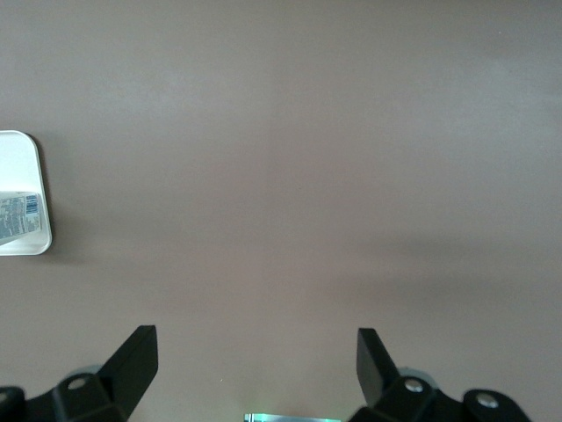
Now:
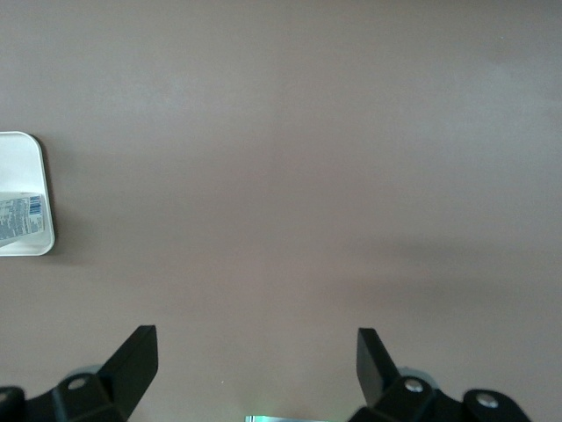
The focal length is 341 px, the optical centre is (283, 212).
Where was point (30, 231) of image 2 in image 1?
[27, 230]
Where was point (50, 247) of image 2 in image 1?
[47, 246]
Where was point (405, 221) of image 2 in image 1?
[403, 217]
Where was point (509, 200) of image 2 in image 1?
[508, 196]
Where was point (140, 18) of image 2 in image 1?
[135, 15]
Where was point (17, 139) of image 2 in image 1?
[12, 138]
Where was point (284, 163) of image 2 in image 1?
[282, 161]
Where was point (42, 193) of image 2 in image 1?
[39, 192]
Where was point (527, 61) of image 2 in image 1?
[525, 56]
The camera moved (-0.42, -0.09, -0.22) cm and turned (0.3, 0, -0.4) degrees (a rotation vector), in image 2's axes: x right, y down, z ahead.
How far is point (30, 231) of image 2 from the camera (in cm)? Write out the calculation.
In image 1: (27, 230)
Lens distortion: small
With the camera's turn undone = (27, 230) rotated by (-0.3, 0, 0.4) degrees = (27, 230)
Shift in x = 27 - 30 = -3 px, too small to triangulate
Depth by eye: about 58.6 cm
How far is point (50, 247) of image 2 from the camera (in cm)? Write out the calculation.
In image 1: (47, 246)
Lens distortion: small
With the camera's turn undone = (47, 246) rotated by (-0.3, 0, 0.4) degrees = (47, 246)
Shift in x = 47 - 50 = -3 px, too small to triangulate
Depth by eye: about 61.4 cm
